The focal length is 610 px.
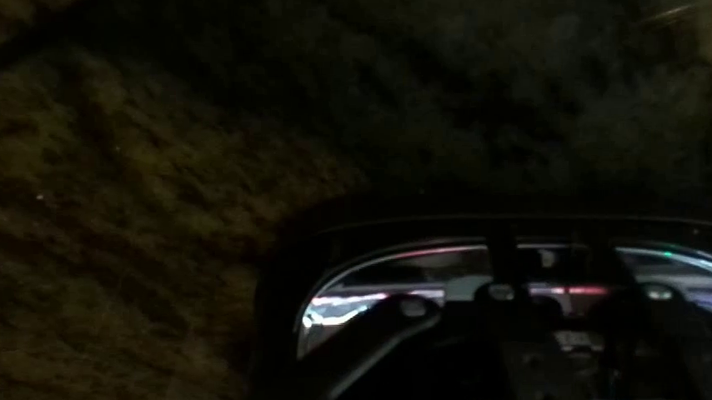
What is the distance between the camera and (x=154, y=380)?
29.4cm

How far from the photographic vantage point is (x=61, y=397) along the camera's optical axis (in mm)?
309

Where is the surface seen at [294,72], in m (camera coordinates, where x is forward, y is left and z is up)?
(0.181, 0.017, 0.037)

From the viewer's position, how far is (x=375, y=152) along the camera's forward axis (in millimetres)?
197

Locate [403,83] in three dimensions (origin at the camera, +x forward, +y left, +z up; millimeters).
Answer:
(180, -14, 34)

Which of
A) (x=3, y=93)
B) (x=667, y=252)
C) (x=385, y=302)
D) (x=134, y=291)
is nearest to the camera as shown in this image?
(x=385, y=302)

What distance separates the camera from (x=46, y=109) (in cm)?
19.8

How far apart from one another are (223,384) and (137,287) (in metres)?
0.070

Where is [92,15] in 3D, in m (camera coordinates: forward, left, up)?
(0.176, 0.071, 0.050)

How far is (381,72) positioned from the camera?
178 millimetres

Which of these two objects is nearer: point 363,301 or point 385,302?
point 385,302

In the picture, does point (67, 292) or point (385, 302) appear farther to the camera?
point (67, 292)

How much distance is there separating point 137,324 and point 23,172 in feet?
0.268

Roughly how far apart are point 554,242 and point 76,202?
6.35 inches

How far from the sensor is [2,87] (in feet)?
0.639

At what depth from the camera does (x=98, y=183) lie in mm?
217

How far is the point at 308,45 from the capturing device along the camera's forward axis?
176mm

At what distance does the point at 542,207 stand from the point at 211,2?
110 mm

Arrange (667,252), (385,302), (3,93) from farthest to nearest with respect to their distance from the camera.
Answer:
(3,93) > (667,252) > (385,302)

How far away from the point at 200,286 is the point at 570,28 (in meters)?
0.167

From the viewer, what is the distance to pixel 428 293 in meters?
0.169

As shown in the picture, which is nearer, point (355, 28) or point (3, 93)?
point (355, 28)

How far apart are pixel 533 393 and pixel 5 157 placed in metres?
0.191
